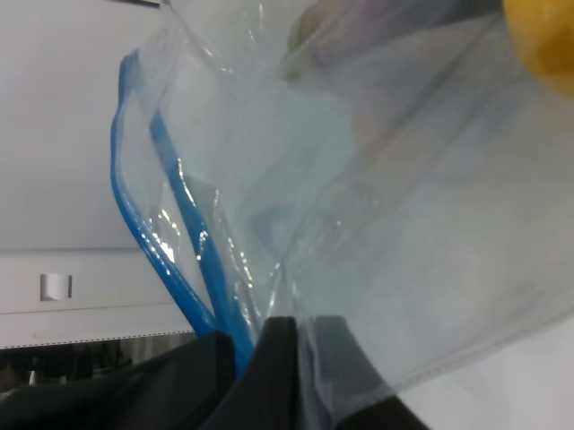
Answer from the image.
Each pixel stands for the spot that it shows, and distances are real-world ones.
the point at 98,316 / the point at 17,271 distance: 0.8 ft
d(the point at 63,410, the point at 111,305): 4.6 ft
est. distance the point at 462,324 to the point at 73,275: 4.0 ft
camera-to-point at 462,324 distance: 0.8 ft
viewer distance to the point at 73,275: 4.3 ft
